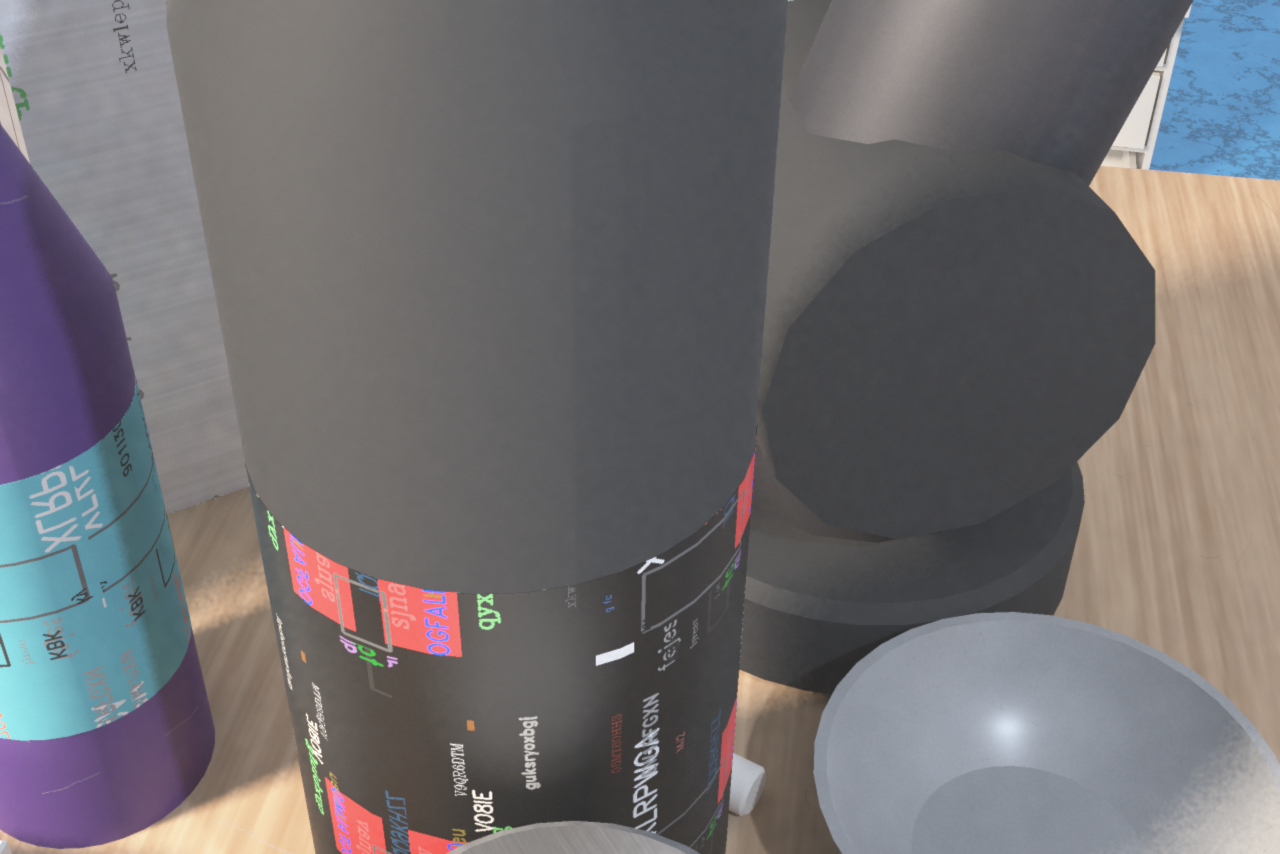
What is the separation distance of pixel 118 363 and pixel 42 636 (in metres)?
0.064

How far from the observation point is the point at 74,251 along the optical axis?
322 mm

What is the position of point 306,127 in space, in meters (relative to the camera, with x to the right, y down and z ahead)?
(-0.041, -0.037, 0.198)

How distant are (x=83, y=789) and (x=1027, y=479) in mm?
244

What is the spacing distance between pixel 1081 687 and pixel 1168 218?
290mm

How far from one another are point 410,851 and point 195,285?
21.9 cm

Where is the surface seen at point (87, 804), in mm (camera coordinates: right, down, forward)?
(-133, 91, 382)

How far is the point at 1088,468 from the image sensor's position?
1.680 feet

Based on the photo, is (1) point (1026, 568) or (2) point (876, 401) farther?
(1) point (1026, 568)

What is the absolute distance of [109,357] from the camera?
33.0cm

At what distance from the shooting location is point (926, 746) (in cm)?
40.7

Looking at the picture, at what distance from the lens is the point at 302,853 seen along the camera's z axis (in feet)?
1.280

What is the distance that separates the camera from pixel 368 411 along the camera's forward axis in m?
0.223

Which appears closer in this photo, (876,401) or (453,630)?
(453,630)

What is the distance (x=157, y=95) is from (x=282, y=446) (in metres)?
0.208

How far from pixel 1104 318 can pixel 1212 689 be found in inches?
3.78

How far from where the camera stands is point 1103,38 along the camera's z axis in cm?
35.2

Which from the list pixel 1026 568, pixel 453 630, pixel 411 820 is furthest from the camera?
pixel 1026 568

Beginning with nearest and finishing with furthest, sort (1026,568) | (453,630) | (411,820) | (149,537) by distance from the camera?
(453,630) < (411,820) < (149,537) < (1026,568)

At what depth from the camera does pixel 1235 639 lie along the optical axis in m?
0.452

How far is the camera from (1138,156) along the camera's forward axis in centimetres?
201.2

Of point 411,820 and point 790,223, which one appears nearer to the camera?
point 411,820

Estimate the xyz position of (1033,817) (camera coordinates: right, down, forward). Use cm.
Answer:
(9.8, 9.7, 39.7)
